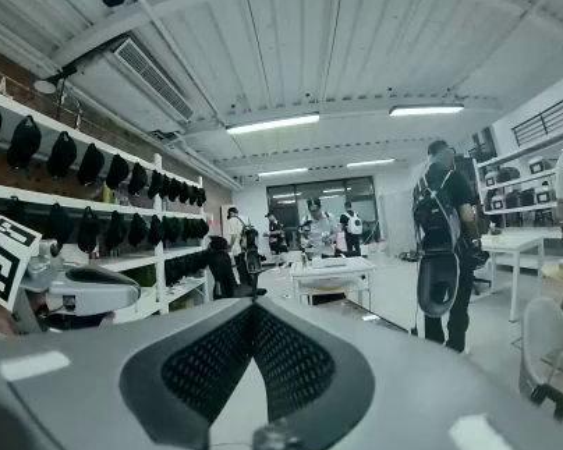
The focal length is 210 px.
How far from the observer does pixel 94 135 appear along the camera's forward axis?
150.8 cm

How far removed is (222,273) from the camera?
2.26m

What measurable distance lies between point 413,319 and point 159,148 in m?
4.03

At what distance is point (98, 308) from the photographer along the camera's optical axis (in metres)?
0.17

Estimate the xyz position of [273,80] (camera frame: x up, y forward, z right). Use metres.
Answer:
(1.629, 2.031, -0.053)

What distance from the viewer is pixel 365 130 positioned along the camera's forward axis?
142.51 inches

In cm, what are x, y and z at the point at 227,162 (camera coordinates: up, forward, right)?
(143.1, 453.7, -122.1)

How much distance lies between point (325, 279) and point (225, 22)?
2.46 metres

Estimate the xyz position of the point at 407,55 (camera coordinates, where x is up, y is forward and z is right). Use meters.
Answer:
(1.733, 1.653, 1.414)

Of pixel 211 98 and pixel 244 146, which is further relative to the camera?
pixel 244 146

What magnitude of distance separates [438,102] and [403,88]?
0.75 m

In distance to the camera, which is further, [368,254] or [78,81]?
[368,254]

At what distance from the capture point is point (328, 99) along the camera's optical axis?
99.97 inches

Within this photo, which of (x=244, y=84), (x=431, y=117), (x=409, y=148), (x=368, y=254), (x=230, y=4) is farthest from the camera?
(x=368, y=254)

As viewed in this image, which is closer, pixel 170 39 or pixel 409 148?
pixel 170 39

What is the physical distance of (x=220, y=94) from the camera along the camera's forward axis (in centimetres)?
214.4

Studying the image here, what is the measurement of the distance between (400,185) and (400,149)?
50.80 inches

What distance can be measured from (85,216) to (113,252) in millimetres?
1087

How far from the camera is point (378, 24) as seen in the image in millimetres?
1283

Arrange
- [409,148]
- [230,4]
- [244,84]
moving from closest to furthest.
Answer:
[230,4] → [244,84] → [409,148]

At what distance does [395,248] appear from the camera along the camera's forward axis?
5.55m

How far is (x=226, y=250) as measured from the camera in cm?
226.3

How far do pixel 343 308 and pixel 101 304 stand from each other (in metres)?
1.39
